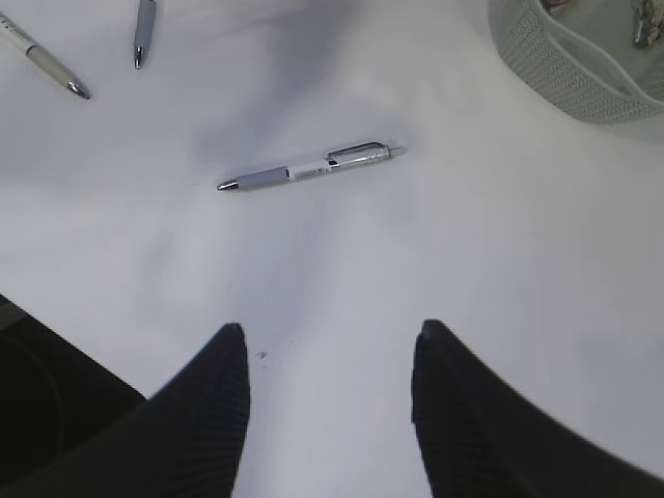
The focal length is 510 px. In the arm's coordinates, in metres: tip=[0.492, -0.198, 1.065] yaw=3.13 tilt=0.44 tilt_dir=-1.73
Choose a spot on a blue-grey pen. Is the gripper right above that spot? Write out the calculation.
Blue-grey pen: at (141, 20)
Spot straight below the gripper: (296, 265)
Gap right in the picture ~ -0.119 m
Gap up in the picture ~ 0.190 m
Picture right, in the arm's axes = (cos(yaw), sin(yaw)) = (cos(3.13), sin(3.13)) = (-1.000, 0.012)
Picture up, in the arm's axes = (-sin(yaw), cos(yaw)) = (-0.012, -1.000)
Move = gap right * picture right + gap up * picture up = -0.119 * (-1.000, 0.012) + 0.190 * (-0.012, -1.000) = (0.117, -0.191) m
Target = tip + move = (0.492, -0.198) + (0.117, -0.191) = (0.609, -0.389) m
Distance to move = sqrt(0.117**2 + (-0.191)**2) = 0.224 m
Lined up (within 0.02 m)? 0.224 >= 0.02, so no
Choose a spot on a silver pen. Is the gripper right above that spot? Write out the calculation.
Silver pen: at (371, 153)
Spot straight below the gripper: (296, 265)
Gap right in the picture ~ 0.059 m
Gap up in the picture ~ 0.089 m
Picture right, in the arm's axes = (cos(yaw), sin(yaw)) = (cos(3.13), sin(3.13)) = (-1.000, 0.012)
Picture up, in the arm's axes = (-sin(yaw), cos(yaw)) = (-0.012, -1.000)
Move = gap right * picture right + gap up * picture up = 0.059 * (-1.000, 0.012) + 0.089 * (-0.012, -1.000) = (-0.060, -0.088) m
Target = tip + move = (0.492, -0.198) + (-0.060, -0.088) = (0.432, -0.286) m
Distance to move = sqrt((-0.060)**2 + (-0.088)**2) = 0.107 m
Lined up (within 0.02 m)? 0.107 >= 0.02, so no
